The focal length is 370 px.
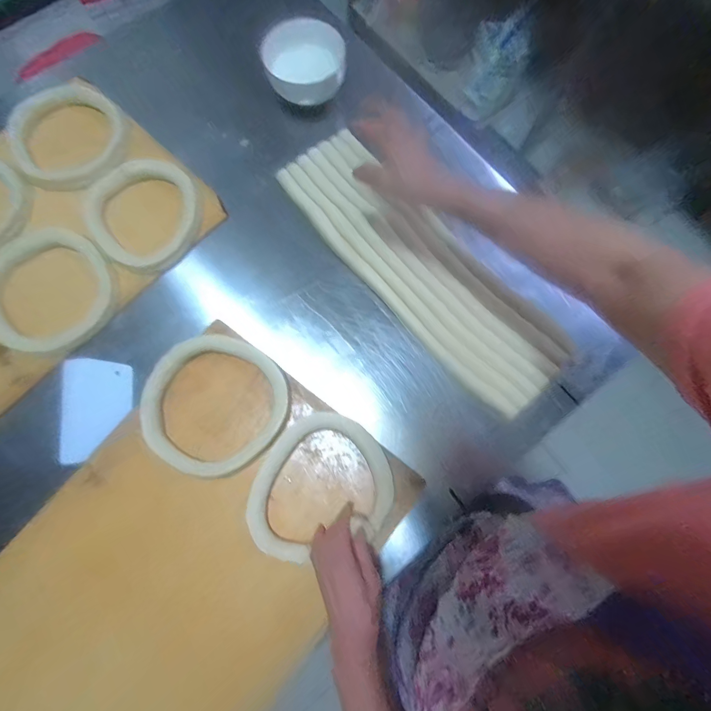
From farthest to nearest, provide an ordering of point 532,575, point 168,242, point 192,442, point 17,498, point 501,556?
1. point 17,498
2. point 168,242
3. point 192,442
4. point 501,556
5. point 532,575

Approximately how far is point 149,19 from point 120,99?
12.1cm

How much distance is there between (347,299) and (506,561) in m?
0.455

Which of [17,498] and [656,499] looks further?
[17,498]

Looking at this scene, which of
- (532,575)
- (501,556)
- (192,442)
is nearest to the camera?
(532,575)

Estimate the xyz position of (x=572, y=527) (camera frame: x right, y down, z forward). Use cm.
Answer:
(15.1, 11.9, 25.5)

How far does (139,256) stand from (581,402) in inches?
30.85

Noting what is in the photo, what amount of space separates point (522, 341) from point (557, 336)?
0.060 metres

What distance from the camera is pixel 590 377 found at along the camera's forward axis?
597 mm

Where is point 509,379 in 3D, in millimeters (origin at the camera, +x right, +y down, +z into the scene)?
(240, 38, 575)

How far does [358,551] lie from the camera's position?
0.467 m

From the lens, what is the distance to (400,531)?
0.527 m

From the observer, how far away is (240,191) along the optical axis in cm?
67.6

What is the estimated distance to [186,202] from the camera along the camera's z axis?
0.654 metres

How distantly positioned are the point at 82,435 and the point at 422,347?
1.839ft

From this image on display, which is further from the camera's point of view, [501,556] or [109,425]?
[109,425]

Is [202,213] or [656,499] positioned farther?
[202,213]

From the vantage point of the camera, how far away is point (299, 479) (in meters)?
0.563

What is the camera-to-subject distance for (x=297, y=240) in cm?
67.5

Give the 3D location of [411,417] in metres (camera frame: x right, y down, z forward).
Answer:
(0.088, 0.098, 0.580)

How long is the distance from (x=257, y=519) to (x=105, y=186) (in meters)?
0.583

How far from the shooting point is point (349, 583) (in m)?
0.433

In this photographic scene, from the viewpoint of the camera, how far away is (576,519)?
0.258 meters
